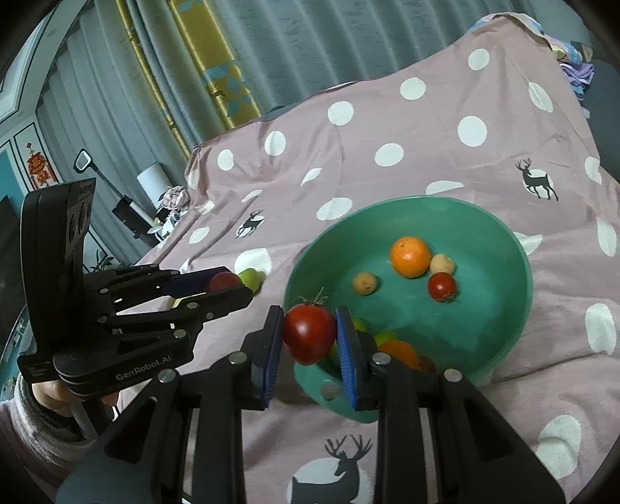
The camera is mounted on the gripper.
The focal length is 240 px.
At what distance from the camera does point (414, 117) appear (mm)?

442

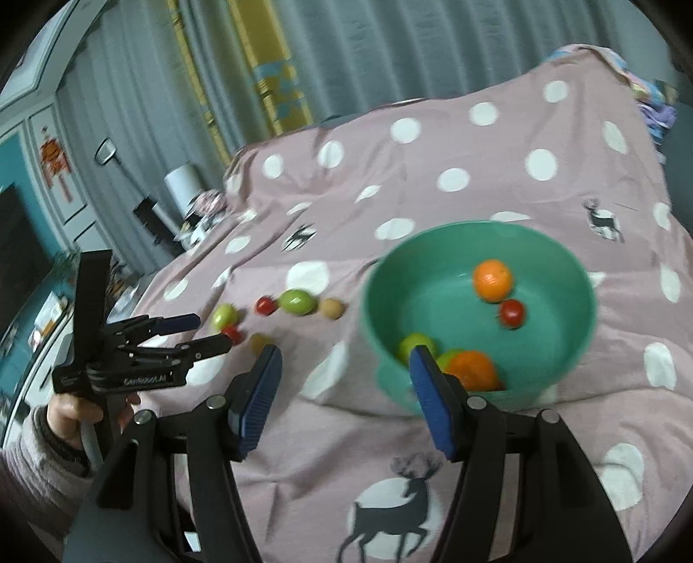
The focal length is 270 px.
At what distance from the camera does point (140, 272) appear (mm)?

1977

